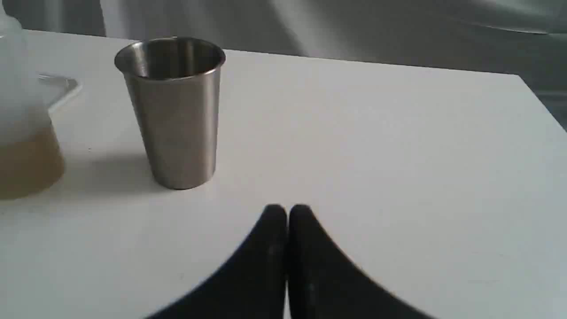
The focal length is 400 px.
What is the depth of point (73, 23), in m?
1.25
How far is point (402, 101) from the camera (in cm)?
57.4
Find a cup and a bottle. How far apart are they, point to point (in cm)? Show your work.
Cup: pixel (168, 67), depth: about 36.8 cm
Bottle: pixel (32, 166), depth: about 34.9 cm
Gap in the image plane: about 14.6 cm
Depth gap = 36.8 - 34.9 = 1.9 cm
Straight-line distance = sqrt(gap in the image plane^2 + depth gap^2) = sqrt(14.6^2 + 1.9^2) = 14.7 cm
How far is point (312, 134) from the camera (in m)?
0.48
